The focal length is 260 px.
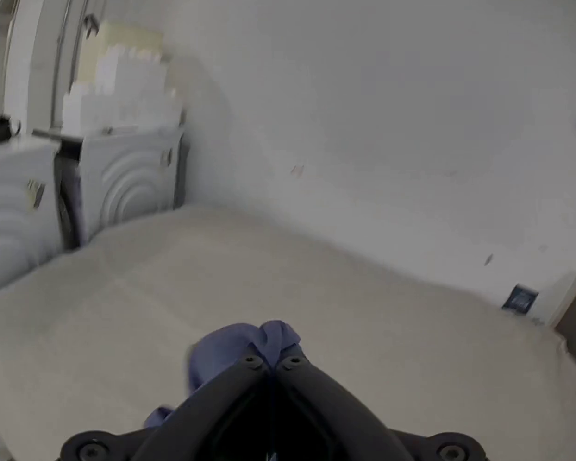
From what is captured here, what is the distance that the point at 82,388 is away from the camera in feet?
1.10

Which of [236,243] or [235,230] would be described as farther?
[235,230]

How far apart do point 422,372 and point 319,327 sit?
12.23 inches

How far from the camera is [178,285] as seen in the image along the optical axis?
0.68 meters

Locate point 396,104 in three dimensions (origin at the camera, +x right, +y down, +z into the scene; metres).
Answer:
(0.444, -0.507, 0.928)

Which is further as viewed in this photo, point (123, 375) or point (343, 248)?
point (343, 248)

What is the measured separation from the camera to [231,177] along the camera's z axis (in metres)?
1.29

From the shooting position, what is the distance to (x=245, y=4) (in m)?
0.96

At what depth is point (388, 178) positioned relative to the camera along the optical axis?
1.04 m

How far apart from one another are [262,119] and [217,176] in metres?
0.39

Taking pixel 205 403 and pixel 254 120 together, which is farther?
pixel 254 120

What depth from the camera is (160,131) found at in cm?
103.0

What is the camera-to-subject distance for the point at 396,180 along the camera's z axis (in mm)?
1030

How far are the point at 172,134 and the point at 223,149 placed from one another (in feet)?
0.89

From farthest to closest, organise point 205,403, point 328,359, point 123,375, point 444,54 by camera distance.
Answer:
point 444,54 > point 328,359 > point 123,375 > point 205,403

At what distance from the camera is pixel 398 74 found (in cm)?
88.1

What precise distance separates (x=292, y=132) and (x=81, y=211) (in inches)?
36.67

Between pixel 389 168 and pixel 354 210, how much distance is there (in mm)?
239

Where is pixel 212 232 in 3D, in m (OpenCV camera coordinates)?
(-0.293, 0.007, 0.994)

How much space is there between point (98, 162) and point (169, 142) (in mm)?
404

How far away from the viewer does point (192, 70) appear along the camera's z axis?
1170 millimetres

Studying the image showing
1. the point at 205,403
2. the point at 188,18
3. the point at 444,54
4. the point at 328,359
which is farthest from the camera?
the point at 188,18

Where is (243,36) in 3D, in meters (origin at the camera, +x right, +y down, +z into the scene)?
(-0.199, -0.932, 1.024)
